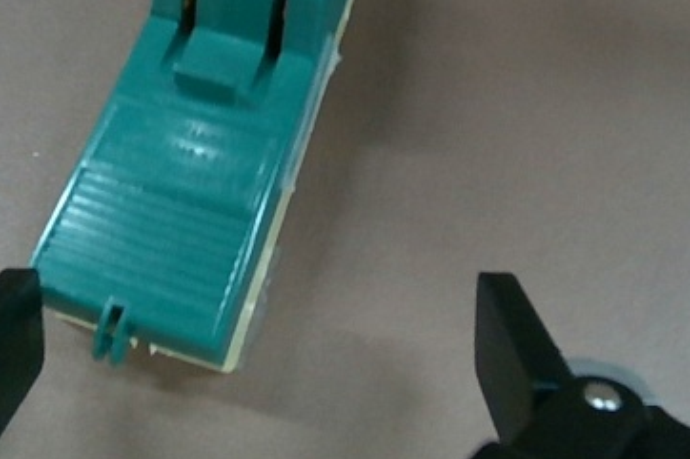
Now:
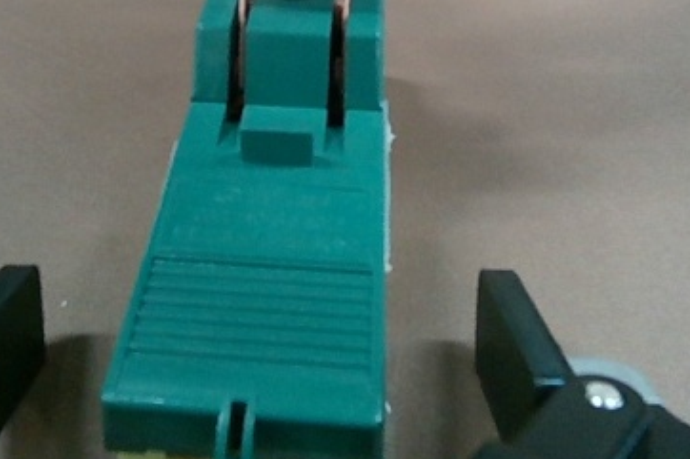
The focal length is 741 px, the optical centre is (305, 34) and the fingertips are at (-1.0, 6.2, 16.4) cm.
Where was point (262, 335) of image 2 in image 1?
[148, 256]
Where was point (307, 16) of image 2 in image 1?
out of view
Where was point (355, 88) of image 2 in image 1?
[293, 31]
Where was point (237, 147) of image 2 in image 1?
[172, 77]
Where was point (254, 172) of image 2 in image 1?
[183, 102]
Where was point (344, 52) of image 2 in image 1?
out of view
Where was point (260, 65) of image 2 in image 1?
out of view
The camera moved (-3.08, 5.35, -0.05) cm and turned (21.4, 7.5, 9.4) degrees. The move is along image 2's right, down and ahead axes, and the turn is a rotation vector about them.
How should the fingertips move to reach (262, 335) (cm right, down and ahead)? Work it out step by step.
In image 1: (148, 256)
Lens distortion: small
Without the rotation = (148, 256) rotated by (-21.4, -7.5, -9.4) degrees = (70, 673)
Shift in y = 673 - 335 = 338 px
Pixels from centre = 673 - 34 = 639 px
Depth = (focal length * move down - pixels from centre * move ahead) / shift = (741 * 5.35 - 639 * (-0.05)) / 338 = (3964.35 - (-31.95)) / 338 = 3996.3 / 338 = 11.8 cm
Right of the camera = (x - centre x) * depth / focal length = (262 - 305) * 11.8 / 741 = -0.7 cm
Down from the camera = (y - centre y) * depth / focal length = (335 - 34) * 11.8 / 741 = 4.8 cm
From the fingertips = (right, down, depth) - fingertips = (-0.7, 4.8, 11.8) - (-1.0, 6.2, 16.4) = (0.3, -1.4, -4.6) cm
Would closing now pinch that exact spot? maybe
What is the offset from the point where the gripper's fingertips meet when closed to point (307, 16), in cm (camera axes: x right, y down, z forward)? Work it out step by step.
In image 1: out of view, so can't triangulate
Depth ~ 16.3 cm
Right of the camera = (x - centre x) * depth / focal length = (307 - 305) * 16.3 / 741 = 0.0 cm
Down from the camera = (y - centre y) * depth / focal length = (16 - 34) * 16.3 / 741 = -0.4 cm
From the fingertips = (right, down, depth) - fingertips = (0.0, -0.4, 16.3) - (-1.0, 6.2, 16.4) = (1.0, -6.6, -0.1) cm
Would closing now pinch that exact spot? no
